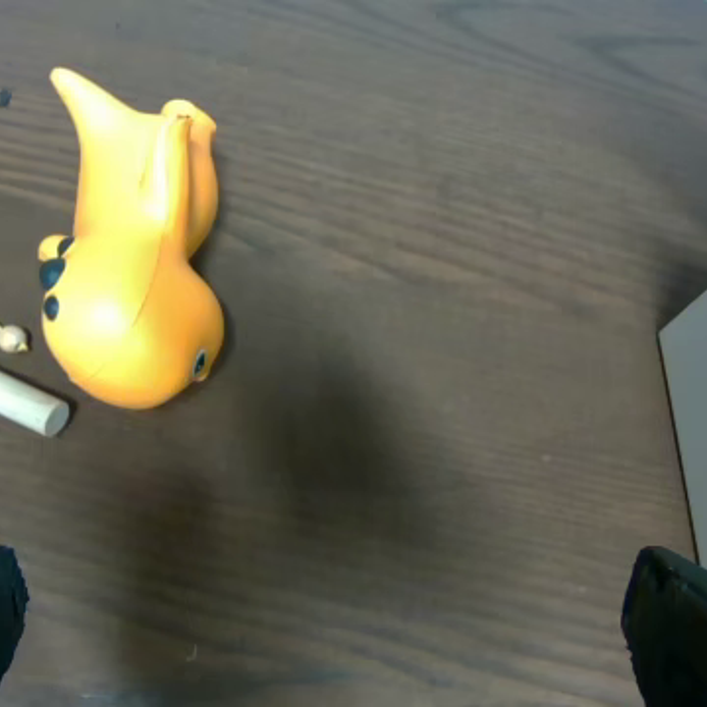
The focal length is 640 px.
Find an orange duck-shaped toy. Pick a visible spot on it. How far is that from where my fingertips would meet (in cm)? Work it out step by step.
Where the fingertips would meet: at (308, 579), depth ~ 9.5 cm
Orange duck-shaped toy: at (134, 313), depth ~ 22.1 cm
Ahead = object depth - fingertip depth = 22.1 - 9.5 = 12.6 cm
Right of the fingertips ~ -6.1 cm
Down from the fingertips ~ -4.8 cm
Total distance = sqrt(ahead**2 + right**2 + down**2) = sqrt(12.6**2 + (-6.1)**2 + (-4.8)**2) = 14.8 cm
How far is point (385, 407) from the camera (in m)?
0.29
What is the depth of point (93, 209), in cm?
24.7
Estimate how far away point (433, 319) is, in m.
0.31
